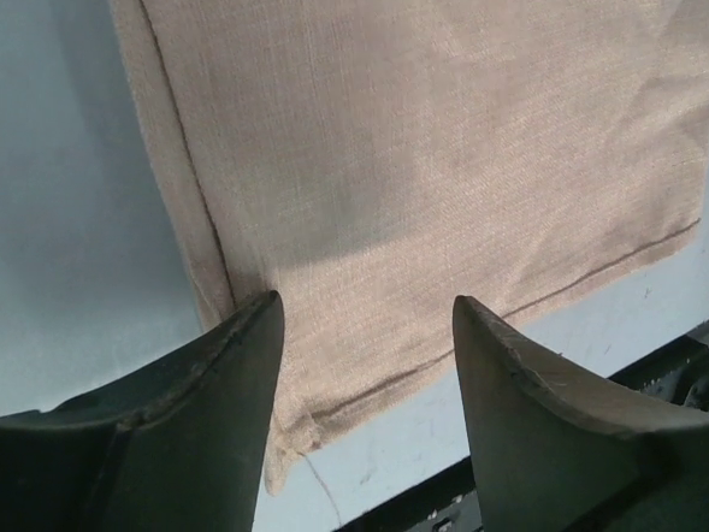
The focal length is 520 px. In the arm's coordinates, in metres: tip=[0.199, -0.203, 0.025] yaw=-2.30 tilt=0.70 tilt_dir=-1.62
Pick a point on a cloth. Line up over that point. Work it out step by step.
Cloth: at (425, 116)
Where the gripper would land: (331, 282)
Offset right in the image ~ 0.033 m
Offset up in the image ~ 0.048 m
Image right, in the arm's axes = (cos(yaw), sin(yaw)) = (cos(-2.30), sin(-2.30)) = (-0.666, -0.746)
Image up, in the arm's axes = (-sin(yaw), cos(yaw)) = (0.746, -0.666)
Move = offset right * image right + offset up * image up = 0.033 * (-0.666, -0.746) + 0.048 * (0.746, -0.666) = (0.014, -0.057) m
New position = tip + move = (0.199, -0.203) + (0.014, -0.057) = (0.213, -0.260) m
Length of the move = sqrt(0.014**2 + (-0.057)**2) = 0.059 m
Lined up already (within 0.02 m)? 0.059 >= 0.02, so no
